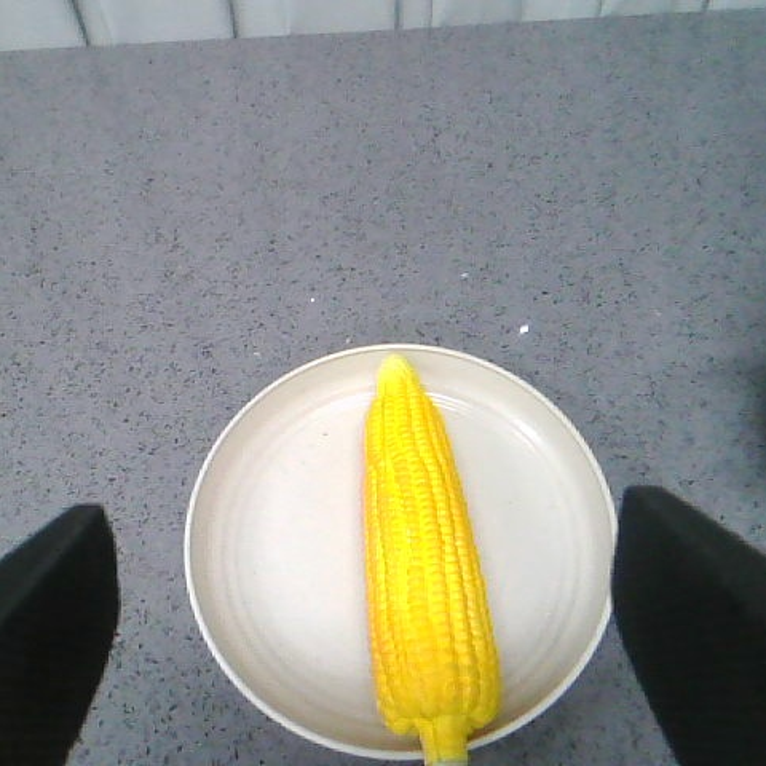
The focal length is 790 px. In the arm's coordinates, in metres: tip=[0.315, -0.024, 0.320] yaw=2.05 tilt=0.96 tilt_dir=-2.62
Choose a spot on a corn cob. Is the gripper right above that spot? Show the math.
Corn cob: pixel (433, 642)
Spot straight below the gripper: (391, 746)
Error right in the image ≈ 0.017 m
Error up in the image ≈ 0.031 m
Image right, in the arm's axes = (cos(yaw), sin(yaw)) = (cos(2.05), sin(2.05)) = (-0.461, 0.887)
Image up, in the arm's axes = (-sin(yaw), cos(yaw)) = (-0.887, -0.461)
Move = error right * image right + error up * image up = 0.017 * (-0.461, 0.887) + 0.031 * (-0.887, -0.461) = (-0.035, 0.001) m
New position = tip + move = (0.315, -0.024) + (-0.035, 0.001) = (0.280, -0.023) m
Distance to move = sqrt((-0.035)^2 + 0.001^2) = 0.035 m
Lined up (within 0.02 m)? 0.035 >= 0.02, so no
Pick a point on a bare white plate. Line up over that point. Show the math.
Bare white plate: pixel (273, 517)
Spot straight below the gripper: (391, 746)
Error right in the image ≈ -0.054 m
Error up in the image ≈ 0.100 m
Image right, in the arm's axes = (cos(yaw), sin(yaw)) = (cos(2.05), sin(2.05)) = (-0.461, 0.887)
Image up, in the arm's axes = (-sin(yaw), cos(yaw)) = (-0.887, -0.461)
Move = error right * image right + error up * image up = -0.054 * (-0.461, 0.887) + 0.100 * (-0.887, -0.461) = (-0.064, -0.094) m
New position = tip + move = (0.315, -0.024) + (-0.064, -0.094) = (0.251, -0.118) m
Distance to move = sqrt((-0.064)^2 + (-0.094)^2) = 0.114 m
Already lined up (within 0.02 m)? 0.114 >= 0.02, so no
